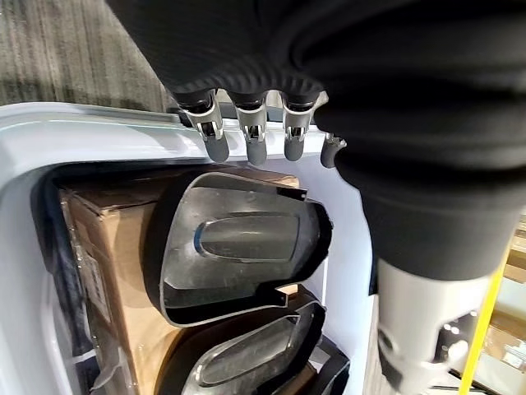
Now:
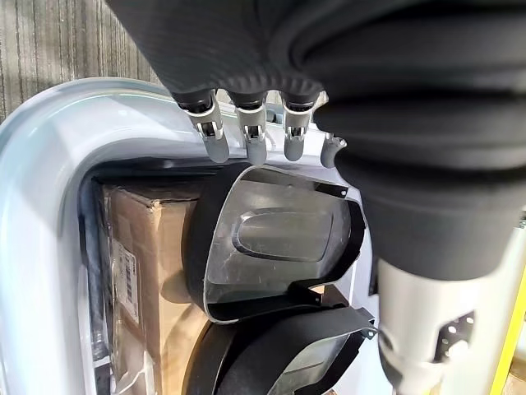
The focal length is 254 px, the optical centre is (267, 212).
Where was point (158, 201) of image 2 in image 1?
[107, 208]
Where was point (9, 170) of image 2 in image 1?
out of view
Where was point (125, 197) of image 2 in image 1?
[79, 204]
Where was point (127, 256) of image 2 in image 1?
[90, 260]
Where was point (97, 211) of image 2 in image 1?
[60, 214]
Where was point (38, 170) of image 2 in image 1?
out of view
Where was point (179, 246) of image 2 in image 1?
[136, 250]
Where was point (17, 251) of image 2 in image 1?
out of view
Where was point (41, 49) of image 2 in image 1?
out of view
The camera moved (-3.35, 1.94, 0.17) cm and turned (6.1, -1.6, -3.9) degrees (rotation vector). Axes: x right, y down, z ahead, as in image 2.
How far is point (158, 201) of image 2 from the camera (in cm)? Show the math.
Match in image 1: (107, 208)
Lens distortion: small
Corrected for the turn = (107, 208) rotated by (-6.1, 1.6, 3.9) degrees = (116, 224)
Disparity in x = 116 − 158 = -42 px
Pixels from centre = 116 − 267 = -151 px
Depth = (focal length × move right − pixels from centre × move ahead) ÷ disparity = (254 × (-3.35) − (-151) × 0.17) ÷ (-42) = (-850.9 − (-25.67)) ÷ (-42) = -825.23 ÷ (-42) = 19.6 cm
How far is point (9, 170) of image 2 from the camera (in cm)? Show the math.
Match in image 1: out of view, so can't triangulate
Depth by eye ≈ 9.6 cm
